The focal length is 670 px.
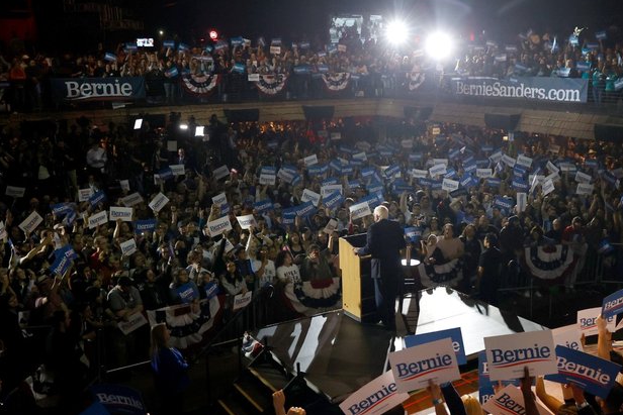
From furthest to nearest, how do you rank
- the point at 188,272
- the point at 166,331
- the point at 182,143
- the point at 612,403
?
the point at 182,143, the point at 188,272, the point at 166,331, the point at 612,403

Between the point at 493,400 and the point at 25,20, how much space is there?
3487 cm

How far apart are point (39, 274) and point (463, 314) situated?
7050 mm

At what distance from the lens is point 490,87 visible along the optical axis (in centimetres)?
2410

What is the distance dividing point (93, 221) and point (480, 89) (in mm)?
16170

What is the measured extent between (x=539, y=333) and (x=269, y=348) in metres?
5.35

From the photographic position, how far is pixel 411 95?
27.9m

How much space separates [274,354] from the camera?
950cm

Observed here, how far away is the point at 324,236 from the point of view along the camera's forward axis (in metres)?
13.4

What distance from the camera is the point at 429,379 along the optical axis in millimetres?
4906

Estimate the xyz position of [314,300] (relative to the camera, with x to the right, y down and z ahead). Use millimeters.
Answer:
(48, 1599, 11515)

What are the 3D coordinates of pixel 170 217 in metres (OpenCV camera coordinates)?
(-3.02, 0.23, 14.89)

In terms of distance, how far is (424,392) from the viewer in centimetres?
864

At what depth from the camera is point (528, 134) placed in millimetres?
23747

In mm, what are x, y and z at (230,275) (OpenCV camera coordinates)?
(-1356, 1145, 11446)

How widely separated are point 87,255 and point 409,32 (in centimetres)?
2159

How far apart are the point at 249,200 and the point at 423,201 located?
14.8 ft

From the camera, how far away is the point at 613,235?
1334 cm

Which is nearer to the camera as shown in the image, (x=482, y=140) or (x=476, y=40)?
(x=482, y=140)

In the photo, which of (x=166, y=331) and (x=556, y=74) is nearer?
(x=166, y=331)

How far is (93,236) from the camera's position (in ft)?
44.1

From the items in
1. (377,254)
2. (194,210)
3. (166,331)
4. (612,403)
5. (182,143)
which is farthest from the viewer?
(182,143)

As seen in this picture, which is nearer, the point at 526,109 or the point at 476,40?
the point at 526,109
